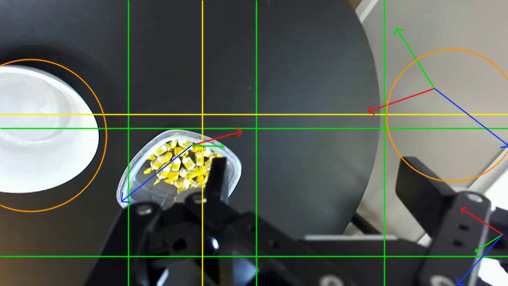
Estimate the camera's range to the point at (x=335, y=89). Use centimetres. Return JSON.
{"estimate_cm": 59.1}

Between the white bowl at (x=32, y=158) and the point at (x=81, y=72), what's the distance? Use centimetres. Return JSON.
{"estimate_cm": 13.4}

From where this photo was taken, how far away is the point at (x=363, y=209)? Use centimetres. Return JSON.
{"estimate_cm": 106.7}

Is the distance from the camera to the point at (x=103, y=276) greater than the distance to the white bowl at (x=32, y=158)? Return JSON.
{"estimate": false}

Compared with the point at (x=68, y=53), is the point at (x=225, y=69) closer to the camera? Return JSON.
{"estimate": false}

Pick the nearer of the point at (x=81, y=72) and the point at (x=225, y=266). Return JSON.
{"estimate": "point at (x=225, y=266)"}

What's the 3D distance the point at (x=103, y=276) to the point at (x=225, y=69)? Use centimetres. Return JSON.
{"estimate_cm": 43.9}

